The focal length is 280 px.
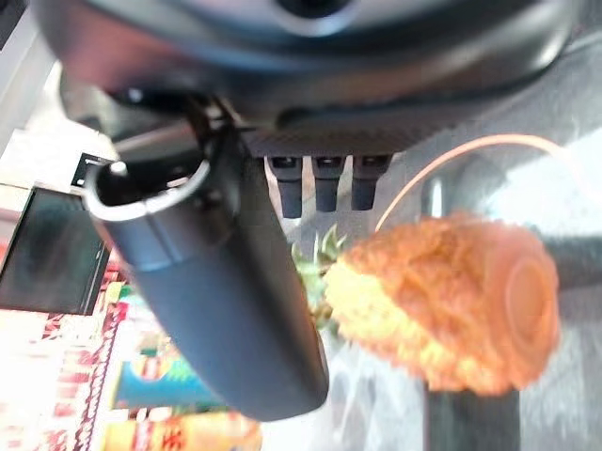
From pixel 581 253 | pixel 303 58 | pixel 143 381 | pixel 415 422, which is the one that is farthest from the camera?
pixel 143 381

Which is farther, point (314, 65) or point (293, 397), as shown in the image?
point (293, 397)

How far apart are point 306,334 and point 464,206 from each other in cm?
22.5

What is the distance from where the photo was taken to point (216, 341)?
0.063 m

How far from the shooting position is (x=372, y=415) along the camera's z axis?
0.942ft

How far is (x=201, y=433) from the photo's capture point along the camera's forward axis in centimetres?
38.5

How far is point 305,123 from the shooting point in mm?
56

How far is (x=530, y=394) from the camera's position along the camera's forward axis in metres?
0.176

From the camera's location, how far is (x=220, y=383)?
73 millimetres

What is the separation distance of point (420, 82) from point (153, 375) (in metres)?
0.474

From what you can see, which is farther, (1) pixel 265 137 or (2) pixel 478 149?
(2) pixel 478 149

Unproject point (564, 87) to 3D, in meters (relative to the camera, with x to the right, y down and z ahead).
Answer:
(0.184, -0.101, 0.194)

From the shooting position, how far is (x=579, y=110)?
18.2 cm

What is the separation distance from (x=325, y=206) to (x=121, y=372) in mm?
401

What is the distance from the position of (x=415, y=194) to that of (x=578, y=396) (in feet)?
0.656

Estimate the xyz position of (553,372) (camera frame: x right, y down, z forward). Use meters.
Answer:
(0.152, 0.084, 0.168)

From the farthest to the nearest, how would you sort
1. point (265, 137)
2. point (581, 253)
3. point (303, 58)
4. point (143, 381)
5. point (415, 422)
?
point (143, 381), point (415, 422), point (581, 253), point (265, 137), point (303, 58)

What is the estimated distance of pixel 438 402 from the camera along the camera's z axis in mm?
225

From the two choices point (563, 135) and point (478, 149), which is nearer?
point (563, 135)

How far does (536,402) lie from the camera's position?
6.80 inches

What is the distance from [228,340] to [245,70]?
0.176ft

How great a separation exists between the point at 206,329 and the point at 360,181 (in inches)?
3.82

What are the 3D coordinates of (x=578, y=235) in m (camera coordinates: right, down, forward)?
(0.169, 0.002, 0.171)
